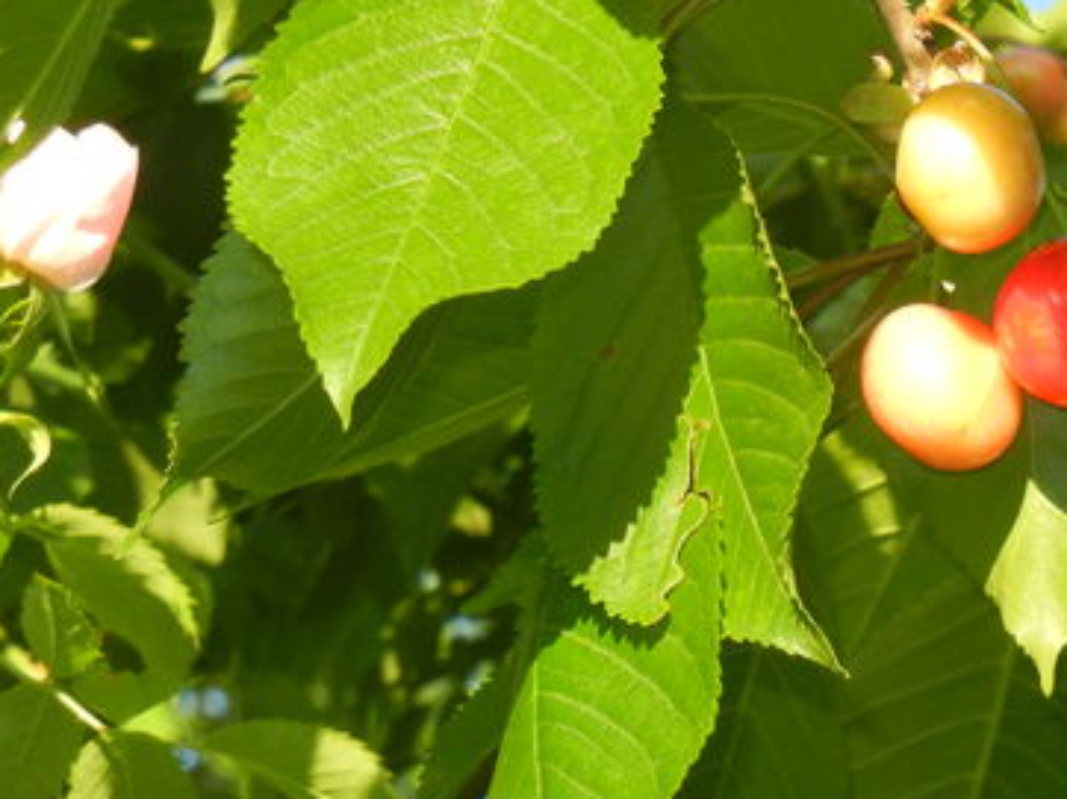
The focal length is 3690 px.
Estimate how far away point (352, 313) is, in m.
0.363
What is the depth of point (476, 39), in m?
0.388
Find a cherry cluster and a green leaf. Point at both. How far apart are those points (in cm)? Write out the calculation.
Cherry cluster: pixel (1036, 308), depth ≈ 41.6 cm
Green leaf: pixel (4, 25), depth ≈ 41.8 cm
Gap across the image ≈ 12.1 cm
Depth gap = 41.8 - 41.6 = 0.2 cm
Total distance = sqrt(gap across the image^2 + depth gap^2) = sqrt(12.1^2 + 0.2^2) = 12.1 cm
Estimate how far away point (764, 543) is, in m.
0.396
